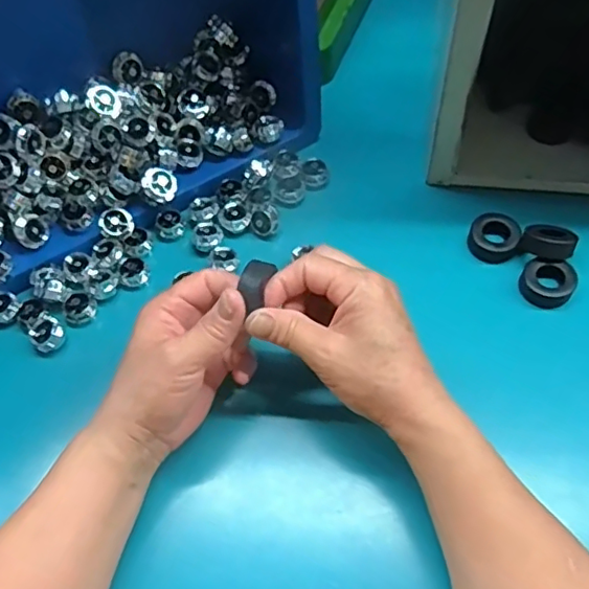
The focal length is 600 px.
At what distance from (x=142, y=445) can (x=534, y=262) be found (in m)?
0.316

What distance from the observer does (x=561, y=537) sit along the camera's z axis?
0.290 m

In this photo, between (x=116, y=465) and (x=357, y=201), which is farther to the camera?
(x=357, y=201)

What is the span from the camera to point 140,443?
342 millimetres

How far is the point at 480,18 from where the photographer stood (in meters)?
0.401

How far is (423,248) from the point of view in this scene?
1.613 feet

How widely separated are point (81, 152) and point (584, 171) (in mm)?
411

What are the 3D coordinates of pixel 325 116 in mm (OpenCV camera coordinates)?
(28, -159, 567)

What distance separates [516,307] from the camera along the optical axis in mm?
461

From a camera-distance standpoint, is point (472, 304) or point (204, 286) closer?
point (204, 286)

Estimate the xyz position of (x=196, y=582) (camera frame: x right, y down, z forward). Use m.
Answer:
(-0.061, 0.178, 0.353)

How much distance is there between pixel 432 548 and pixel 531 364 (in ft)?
0.565

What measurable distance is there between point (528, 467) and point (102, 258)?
359 mm

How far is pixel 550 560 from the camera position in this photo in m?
0.277

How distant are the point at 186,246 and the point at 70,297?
102 millimetres

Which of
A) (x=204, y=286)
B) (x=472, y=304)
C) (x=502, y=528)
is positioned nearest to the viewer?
(x=502, y=528)

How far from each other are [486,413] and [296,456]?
0.514 ft

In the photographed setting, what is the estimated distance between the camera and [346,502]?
374mm

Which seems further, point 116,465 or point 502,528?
point 116,465

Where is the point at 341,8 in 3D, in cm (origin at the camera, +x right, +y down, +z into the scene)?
(4.5, -27.1, 61.2)

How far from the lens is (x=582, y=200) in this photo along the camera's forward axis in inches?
19.93

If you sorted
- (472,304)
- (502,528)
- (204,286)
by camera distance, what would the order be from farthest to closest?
(472,304)
(204,286)
(502,528)

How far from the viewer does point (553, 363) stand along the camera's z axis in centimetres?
44.7
